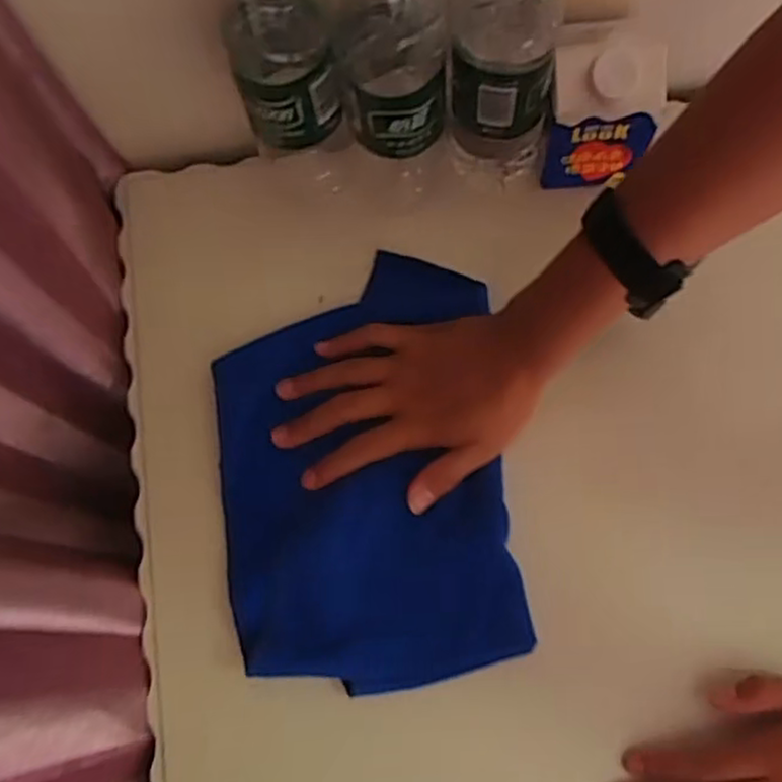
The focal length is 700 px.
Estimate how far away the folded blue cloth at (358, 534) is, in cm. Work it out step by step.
Opposite edges: (380, 250), (380, 694)
True size ≈ 28.2 cm
Size in pixels = 694 - 250 = 444 px
Distance = focal length * true size / size in pixels = 700 * 28.2 / 444 = 44.5 cm
